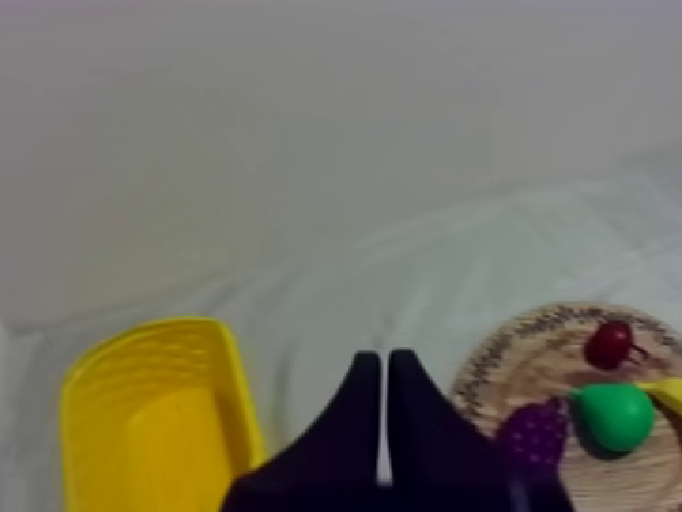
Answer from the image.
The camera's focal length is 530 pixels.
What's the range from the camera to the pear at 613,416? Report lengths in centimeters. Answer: 44.4cm
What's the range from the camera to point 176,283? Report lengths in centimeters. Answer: 71.5cm
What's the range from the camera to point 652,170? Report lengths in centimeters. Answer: 79.3cm
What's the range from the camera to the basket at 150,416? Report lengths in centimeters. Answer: 56.5cm
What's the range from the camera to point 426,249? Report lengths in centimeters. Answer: 71.7cm
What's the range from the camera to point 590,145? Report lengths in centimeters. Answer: 76.9cm
